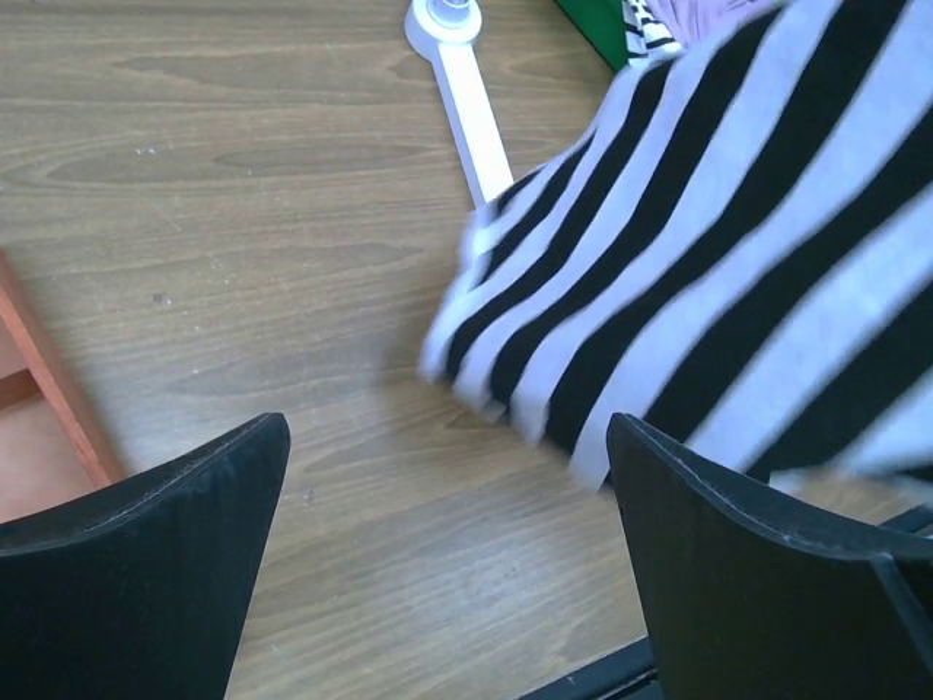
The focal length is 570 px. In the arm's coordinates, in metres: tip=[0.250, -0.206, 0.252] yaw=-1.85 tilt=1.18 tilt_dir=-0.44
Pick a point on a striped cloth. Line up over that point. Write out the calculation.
Striped cloth: at (752, 161)
Where the gripper would land: (326, 482)
Offset right in the picture: about 0.103 m
Offset up in the picture: about 0.094 m
Picture right, in the arm's axes = (cos(yaw), sin(yaw)) = (cos(-1.85), sin(-1.85)) = (-0.276, -0.961)
Picture up, in the arm's axes = (-sin(yaw), cos(yaw)) = (0.961, -0.276)
Move = offset right * picture right + offset up * picture up = 0.103 * (-0.276, -0.961) + 0.094 * (0.961, -0.276) = (0.062, -0.125) m
Target = tip + move = (0.250, -0.206) + (0.062, -0.125) = (0.312, -0.331) m
Distance to move = sqrt(0.062^2 + (-0.125)^2) = 0.140 m
Already lined up (within 0.02 m)? 0.140 >= 0.02, so no
